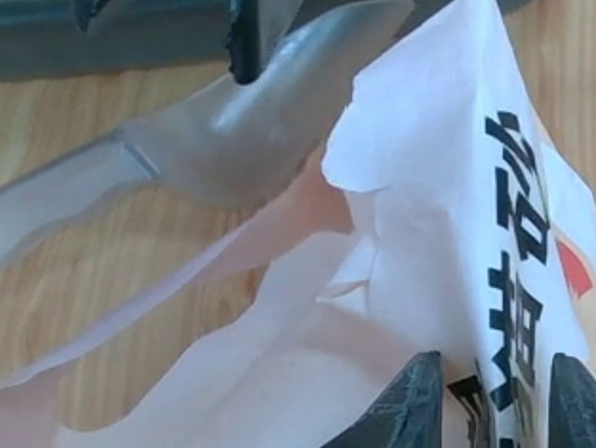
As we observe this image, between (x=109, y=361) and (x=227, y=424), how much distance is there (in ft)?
0.570

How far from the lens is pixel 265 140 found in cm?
31.2

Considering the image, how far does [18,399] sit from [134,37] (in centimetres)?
14.0

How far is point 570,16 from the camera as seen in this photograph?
368mm

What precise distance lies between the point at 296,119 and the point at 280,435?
17.2 centimetres

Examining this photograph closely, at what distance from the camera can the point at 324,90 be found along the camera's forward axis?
316 mm

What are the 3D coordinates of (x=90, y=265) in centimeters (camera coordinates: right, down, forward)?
(-7.8, 1.7, 34.7)

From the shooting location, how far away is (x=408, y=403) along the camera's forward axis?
0.115 meters

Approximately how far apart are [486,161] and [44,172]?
8.59 inches

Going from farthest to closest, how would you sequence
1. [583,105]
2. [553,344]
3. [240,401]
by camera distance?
[583,105] → [240,401] → [553,344]

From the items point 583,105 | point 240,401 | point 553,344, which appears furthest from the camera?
point 583,105

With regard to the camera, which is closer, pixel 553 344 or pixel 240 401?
pixel 553 344

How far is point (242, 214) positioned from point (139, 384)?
0.076m

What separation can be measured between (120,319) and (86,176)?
0.054 m

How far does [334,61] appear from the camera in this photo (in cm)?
31.4

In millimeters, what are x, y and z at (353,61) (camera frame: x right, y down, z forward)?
(22, -61, 319)

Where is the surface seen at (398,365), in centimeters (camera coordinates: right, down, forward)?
(1.9, 2.6, 15.3)

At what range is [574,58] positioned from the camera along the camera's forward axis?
0.360m

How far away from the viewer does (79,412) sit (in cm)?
32.5

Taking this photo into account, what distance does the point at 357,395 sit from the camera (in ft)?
0.522

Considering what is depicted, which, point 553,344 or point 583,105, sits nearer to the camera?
point 553,344

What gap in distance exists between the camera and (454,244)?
14.0cm
